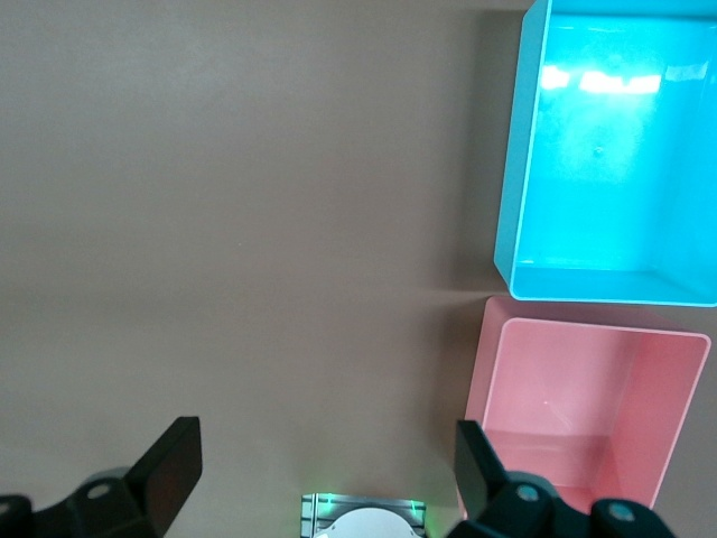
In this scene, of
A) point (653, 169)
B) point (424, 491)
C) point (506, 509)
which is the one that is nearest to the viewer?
point (506, 509)

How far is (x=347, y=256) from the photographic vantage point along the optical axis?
539 mm

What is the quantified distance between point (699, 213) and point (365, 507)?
0.590m

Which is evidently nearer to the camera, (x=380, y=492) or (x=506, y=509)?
(x=506, y=509)

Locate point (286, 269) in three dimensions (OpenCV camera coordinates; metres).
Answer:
(-0.094, -0.001, 0.544)

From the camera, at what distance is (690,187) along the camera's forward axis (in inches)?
19.74

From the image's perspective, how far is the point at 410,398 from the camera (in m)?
0.597

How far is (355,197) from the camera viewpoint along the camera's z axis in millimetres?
519

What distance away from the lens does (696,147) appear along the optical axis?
49.4 cm

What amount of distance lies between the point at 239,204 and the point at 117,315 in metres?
0.224

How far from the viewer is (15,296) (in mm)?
554

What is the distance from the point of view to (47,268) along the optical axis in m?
0.544

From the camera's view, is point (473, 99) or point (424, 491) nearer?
point (473, 99)

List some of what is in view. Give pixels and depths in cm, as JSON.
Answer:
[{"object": "pink bin", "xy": [560, 392], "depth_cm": 59.2}]

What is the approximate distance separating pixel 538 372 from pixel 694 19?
442 millimetres

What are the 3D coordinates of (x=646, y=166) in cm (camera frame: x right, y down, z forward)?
(34.0, -12.4, 51.2)

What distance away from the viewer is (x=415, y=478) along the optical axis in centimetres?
63.4

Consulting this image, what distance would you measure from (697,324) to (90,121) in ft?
2.591
